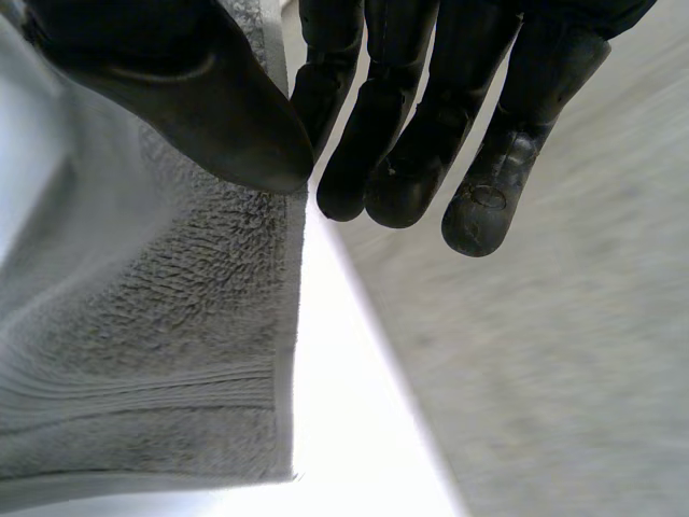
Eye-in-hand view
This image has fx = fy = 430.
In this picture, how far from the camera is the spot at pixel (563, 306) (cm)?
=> 64.8
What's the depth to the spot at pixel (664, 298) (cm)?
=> 58.9
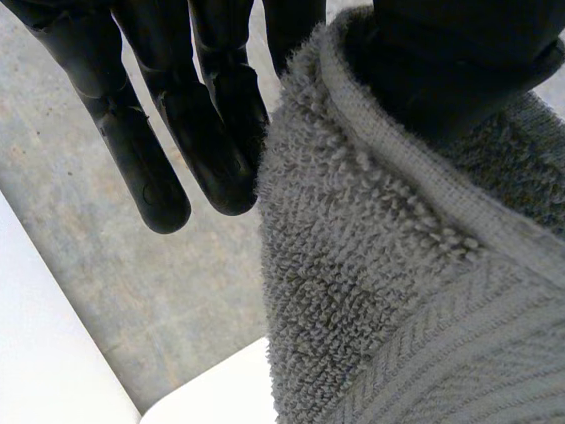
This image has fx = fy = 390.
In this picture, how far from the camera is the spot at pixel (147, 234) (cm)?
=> 76.0
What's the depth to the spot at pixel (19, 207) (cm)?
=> 72.4
